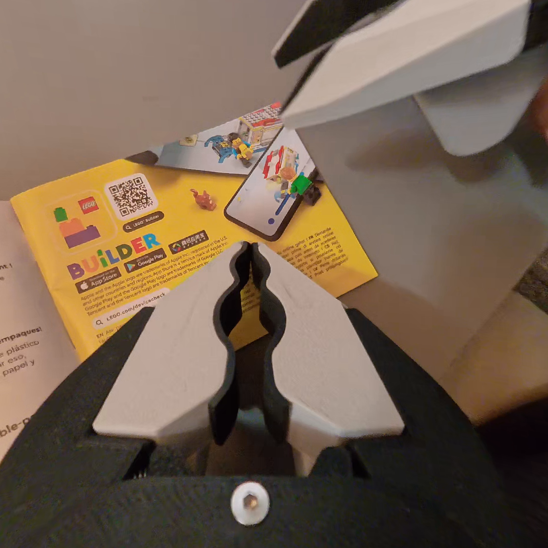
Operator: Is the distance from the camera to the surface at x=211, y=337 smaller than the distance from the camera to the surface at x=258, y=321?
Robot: Yes.
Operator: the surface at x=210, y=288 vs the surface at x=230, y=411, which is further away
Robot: surface at x=210, y=288
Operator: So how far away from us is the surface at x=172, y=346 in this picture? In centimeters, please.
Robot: 8.1
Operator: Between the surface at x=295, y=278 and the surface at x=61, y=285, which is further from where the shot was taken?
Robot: surface at x=61, y=285
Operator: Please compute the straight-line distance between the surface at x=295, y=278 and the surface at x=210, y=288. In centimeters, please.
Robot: 2.9
